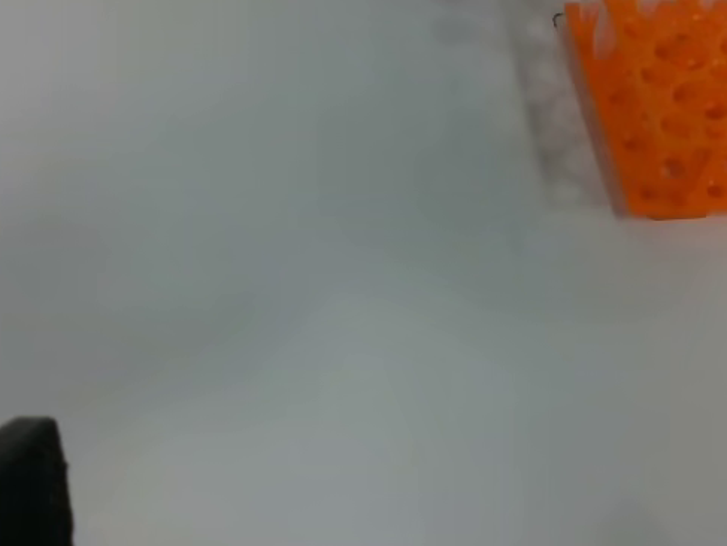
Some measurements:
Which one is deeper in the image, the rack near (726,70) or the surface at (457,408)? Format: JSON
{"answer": "rack near (726,70)"}
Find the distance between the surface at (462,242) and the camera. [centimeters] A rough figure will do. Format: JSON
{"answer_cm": 46}
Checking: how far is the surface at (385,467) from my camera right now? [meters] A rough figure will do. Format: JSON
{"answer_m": 0.38}
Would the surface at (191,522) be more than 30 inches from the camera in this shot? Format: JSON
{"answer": false}
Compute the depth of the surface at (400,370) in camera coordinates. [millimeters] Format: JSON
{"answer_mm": 413}
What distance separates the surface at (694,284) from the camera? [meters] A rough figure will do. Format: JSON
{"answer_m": 0.45}
